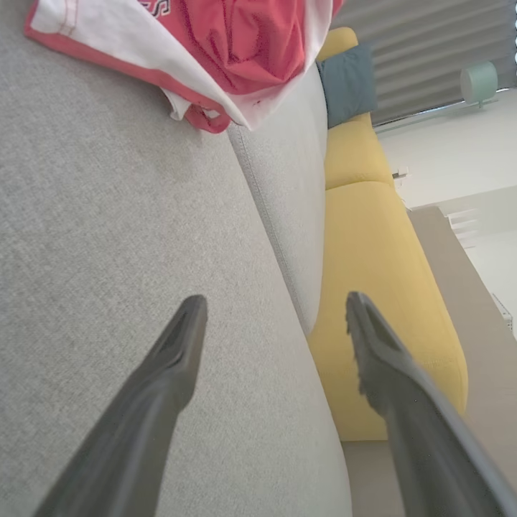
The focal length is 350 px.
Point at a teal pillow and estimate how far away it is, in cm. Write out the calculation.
Pixel: (346, 70)
Edge pixels: (343, 52), (354, 115)
Size in the image = sqrt((354 - 343)^2 + (115 - 52)^2) = 64 px
True size ≈ 43.0 cm
Distance from the camera = focal length * true size / size in the image = 350 * 43.0 / 64 = 235.2 cm
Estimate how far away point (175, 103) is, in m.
0.241
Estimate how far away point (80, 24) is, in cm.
16.3
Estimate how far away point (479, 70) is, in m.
2.746
